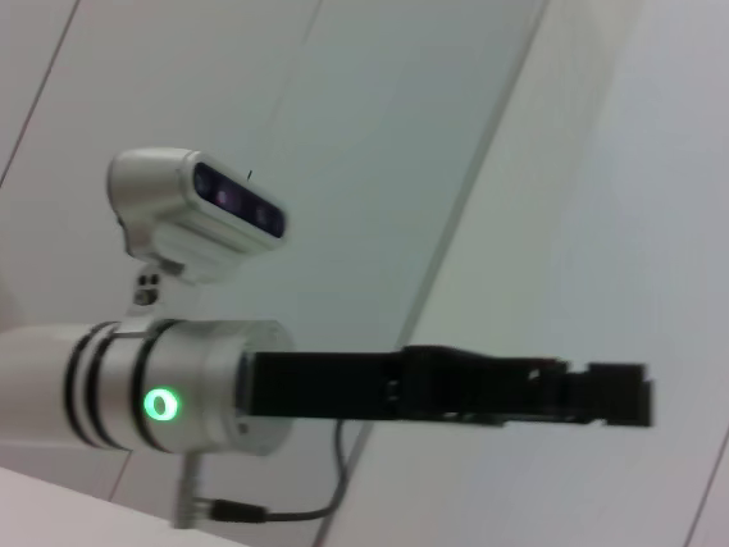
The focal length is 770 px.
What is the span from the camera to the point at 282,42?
125.2cm

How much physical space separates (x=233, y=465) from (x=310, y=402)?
1035 millimetres

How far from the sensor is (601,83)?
3.243 ft

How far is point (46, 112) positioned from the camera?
3.986 feet

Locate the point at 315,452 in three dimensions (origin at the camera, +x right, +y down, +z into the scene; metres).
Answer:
(-0.083, 0.309, 1.337)

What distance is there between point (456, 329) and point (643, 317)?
407 mm

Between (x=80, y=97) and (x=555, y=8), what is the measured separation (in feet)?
2.445

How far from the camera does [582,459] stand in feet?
2.548

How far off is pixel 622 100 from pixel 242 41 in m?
0.614

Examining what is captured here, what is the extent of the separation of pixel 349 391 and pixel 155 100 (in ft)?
3.301

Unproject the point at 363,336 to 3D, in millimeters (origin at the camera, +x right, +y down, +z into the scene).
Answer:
(-2, 107, 1322)

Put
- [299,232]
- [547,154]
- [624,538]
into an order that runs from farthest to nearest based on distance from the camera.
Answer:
1. [299,232]
2. [547,154]
3. [624,538]

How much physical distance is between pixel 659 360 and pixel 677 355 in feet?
0.072

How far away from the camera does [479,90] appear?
1.310 m

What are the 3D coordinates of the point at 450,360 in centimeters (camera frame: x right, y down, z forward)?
(3.6, 3.6, 32.3)

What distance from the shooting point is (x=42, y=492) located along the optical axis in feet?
2.142

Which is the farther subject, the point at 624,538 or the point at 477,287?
the point at 477,287

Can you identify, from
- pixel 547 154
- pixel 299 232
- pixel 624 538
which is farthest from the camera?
pixel 299 232

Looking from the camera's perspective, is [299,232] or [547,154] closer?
[547,154]

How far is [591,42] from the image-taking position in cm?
105.4

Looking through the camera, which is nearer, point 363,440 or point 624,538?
point 624,538

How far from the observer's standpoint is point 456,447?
3.349 ft

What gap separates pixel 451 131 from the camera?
1.310m
